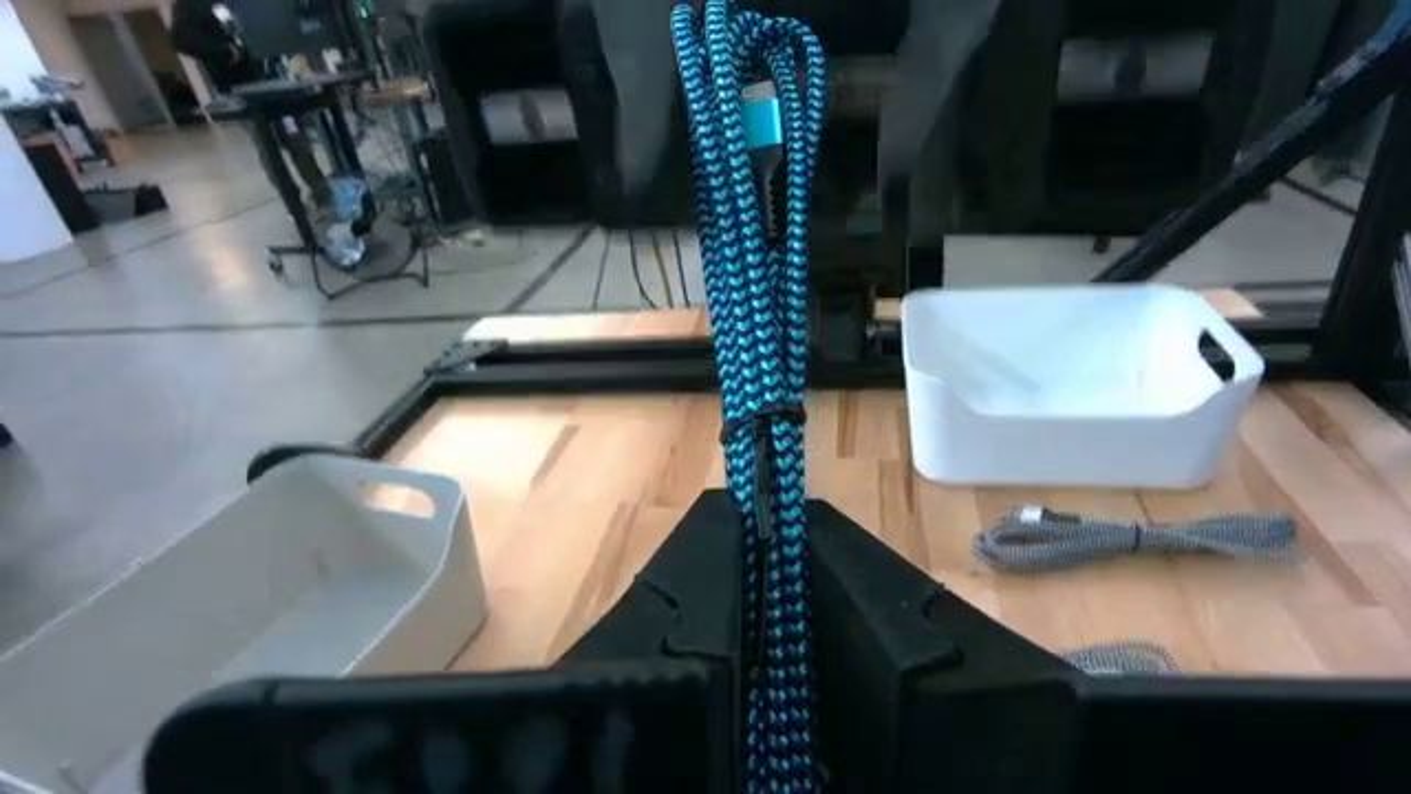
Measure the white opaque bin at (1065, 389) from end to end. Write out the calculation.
Physical span ≈ 19.2 cm
Edges: (907, 387), (1255, 387)
Span in the image = 1255 - 907 = 348 px
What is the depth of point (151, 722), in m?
0.361
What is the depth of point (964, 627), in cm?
6.6
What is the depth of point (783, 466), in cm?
10.5
